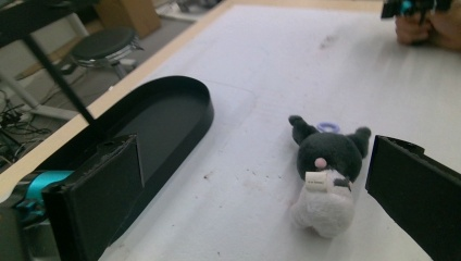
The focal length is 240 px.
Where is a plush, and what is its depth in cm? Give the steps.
Pixel: (332, 152)
Opposite edges: (312, 227), (328, 132)
Apparent size = sqrt((328 - 312)**2 + (227 - 132)**2) = 96 px
Real size ~ 9.4 cm
Distance from the camera = focal length * real size / apparent size = 240 * 9.4 / 96 = 23.5 cm
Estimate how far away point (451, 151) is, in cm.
26.0
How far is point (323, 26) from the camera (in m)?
0.491
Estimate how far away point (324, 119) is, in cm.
32.3
